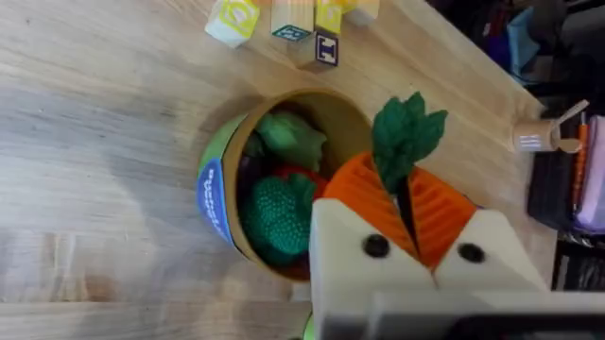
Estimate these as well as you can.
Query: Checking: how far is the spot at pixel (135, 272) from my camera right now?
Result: I'd say 10.2 inches.
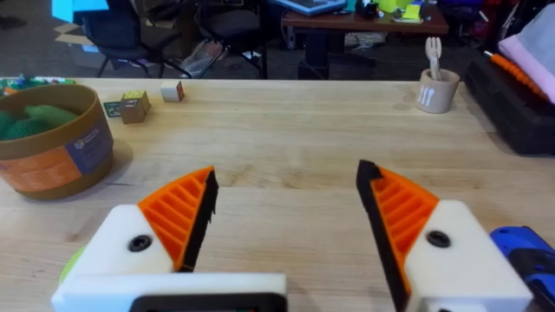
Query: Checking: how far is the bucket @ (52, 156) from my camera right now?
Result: I'd say 14.1 inches.
